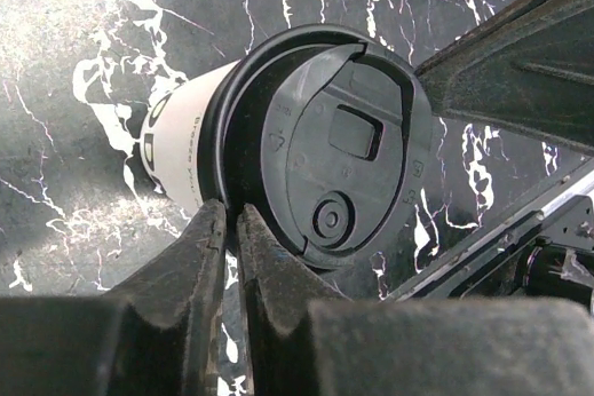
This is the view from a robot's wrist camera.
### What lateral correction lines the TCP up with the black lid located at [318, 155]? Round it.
Approximately 1 in right.

